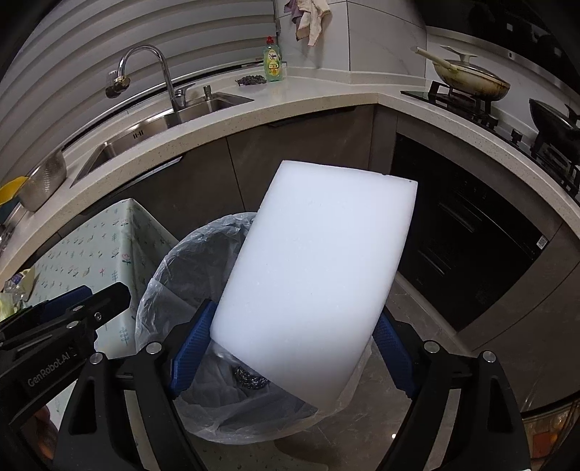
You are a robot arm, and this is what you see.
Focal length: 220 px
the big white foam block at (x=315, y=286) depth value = 8.9 cm.
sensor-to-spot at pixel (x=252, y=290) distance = 9.6 cm.
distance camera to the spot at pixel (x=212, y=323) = 9.9 cm.
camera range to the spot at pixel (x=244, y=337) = 9.1 cm.
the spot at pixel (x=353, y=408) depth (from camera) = 66.6 cm.
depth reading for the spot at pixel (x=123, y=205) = 36.5 cm.
